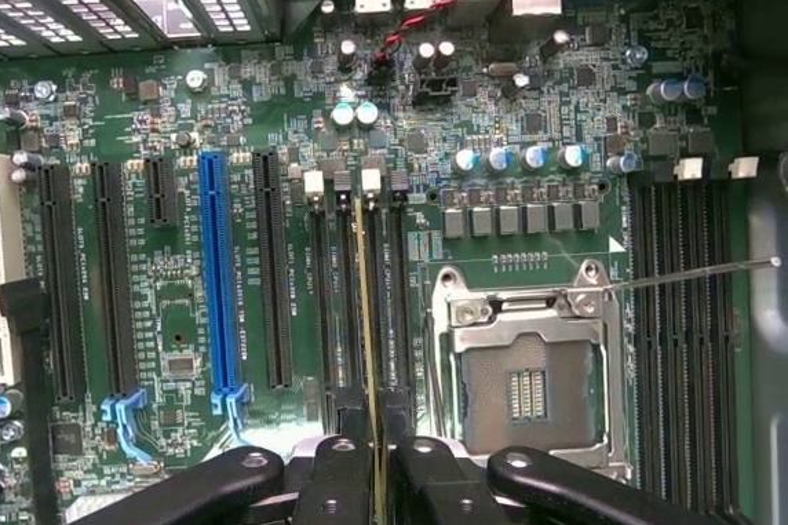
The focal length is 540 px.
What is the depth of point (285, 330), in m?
0.211
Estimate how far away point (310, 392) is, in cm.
21.4
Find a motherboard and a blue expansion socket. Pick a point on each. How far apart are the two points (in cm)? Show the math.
Motherboard: pixel (262, 232), depth ~ 20.7 cm
Blue expansion socket: pixel (229, 390), depth ~ 20.4 cm
Difference across the image ~ 6.1 cm
Depth difference = 20.7 - 20.4 = 0.3 cm
Distance = sqrt(difference across the image**2 + depth difference**2) = sqrt(6.1**2 + 0.3**2) = 6.1 cm
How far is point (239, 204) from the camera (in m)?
0.212
